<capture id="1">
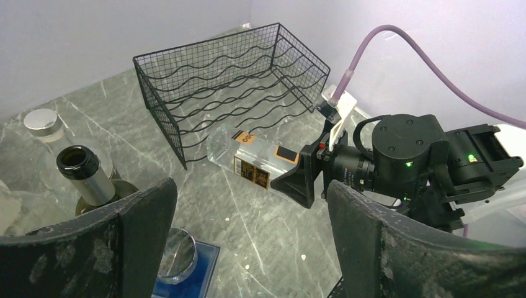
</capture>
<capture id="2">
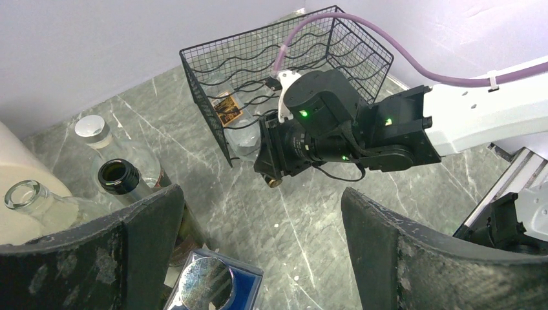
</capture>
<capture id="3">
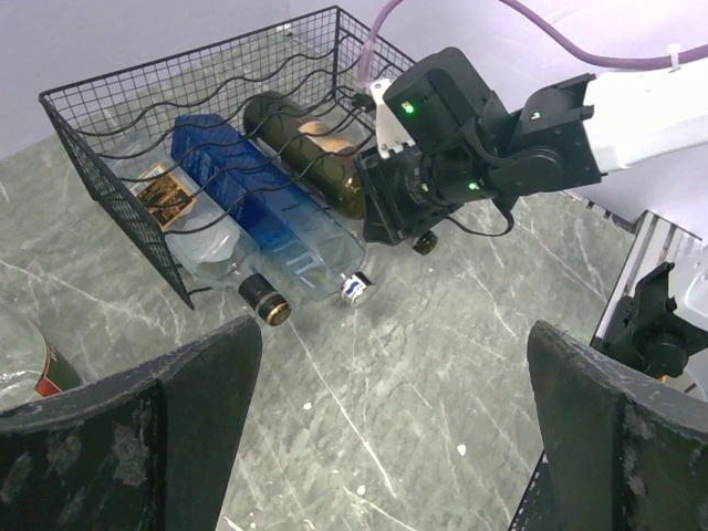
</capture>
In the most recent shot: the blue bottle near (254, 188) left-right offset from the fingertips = 16.7 centimetres to the left
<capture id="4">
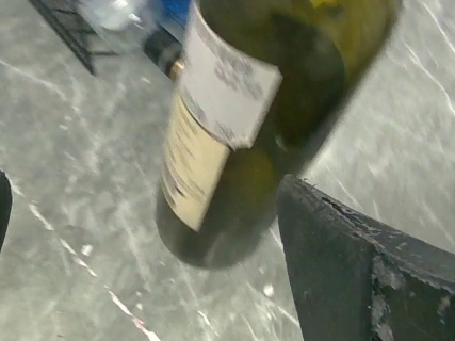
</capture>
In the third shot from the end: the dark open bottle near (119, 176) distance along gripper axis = 5.3 centimetres
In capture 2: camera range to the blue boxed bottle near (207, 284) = 17.1 centimetres
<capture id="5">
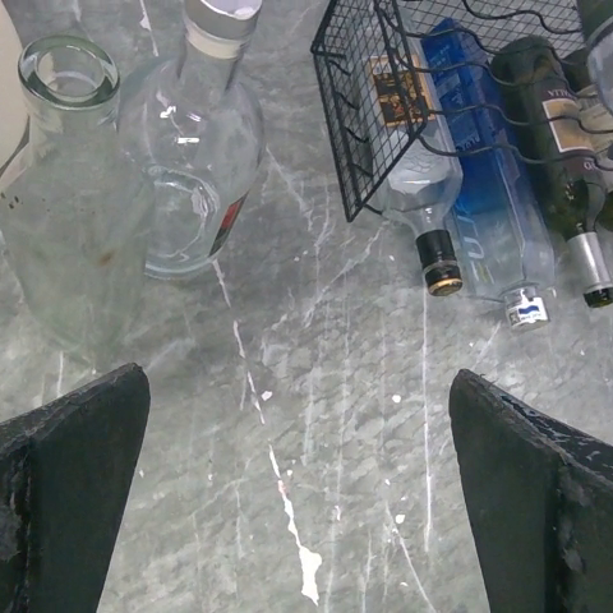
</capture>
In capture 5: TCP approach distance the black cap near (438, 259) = 23.5 centimetres
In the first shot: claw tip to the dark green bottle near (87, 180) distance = 17.4 centimetres
